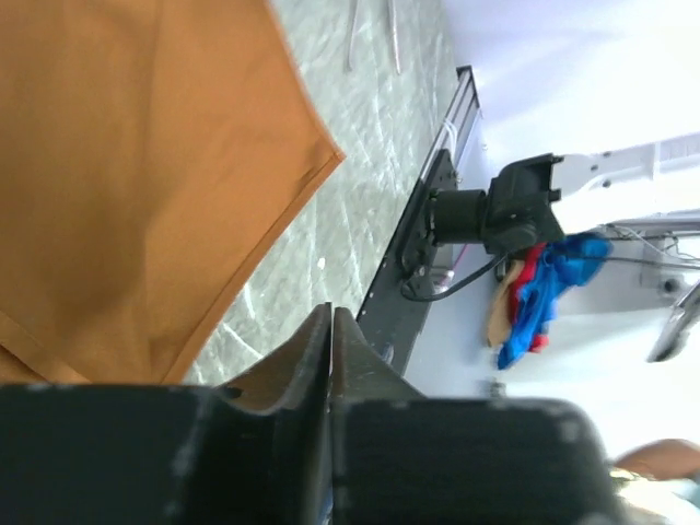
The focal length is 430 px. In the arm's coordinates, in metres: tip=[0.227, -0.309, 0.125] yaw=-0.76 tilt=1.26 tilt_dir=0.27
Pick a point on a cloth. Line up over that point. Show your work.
Cloth: at (166, 144)
Where the gripper would land: (150, 308)
Gap right in the picture ≈ 0.002 m
Gap up in the picture ≈ 0.081 m
Picture right, in the arm's axes = (cos(yaw), sin(yaw)) = (cos(-0.76), sin(-0.76)) = (0.725, -0.689)
Picture up, in the arm's axes = (-sin(yaw), cos(yaw)) = (0.689, 0.725)
Move = gap right × picture right + gap up × picture up = 0.002 × (0.725, -0.689) + 0.081 × (0.689, 0.725) = (0.057, 0.057) m
Goal = tip + move = (0.227, -0.309) + (0.057, 0.057) = (0.284, -0.252) m
Distance to move = √(0.057² + 0.057²) = 0.081 m
Lined up before moving (within 0.02 m)? 0.081 ≥ 0.02, so no
